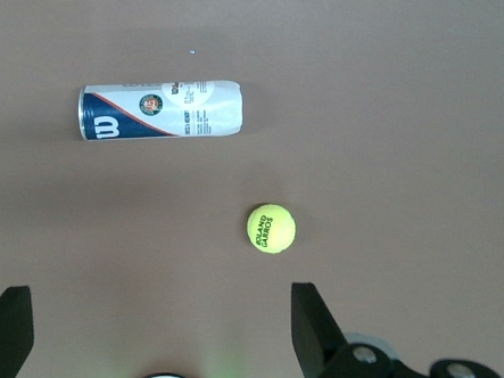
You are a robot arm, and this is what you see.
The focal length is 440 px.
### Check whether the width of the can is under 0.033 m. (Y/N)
N

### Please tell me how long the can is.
~0.21 m

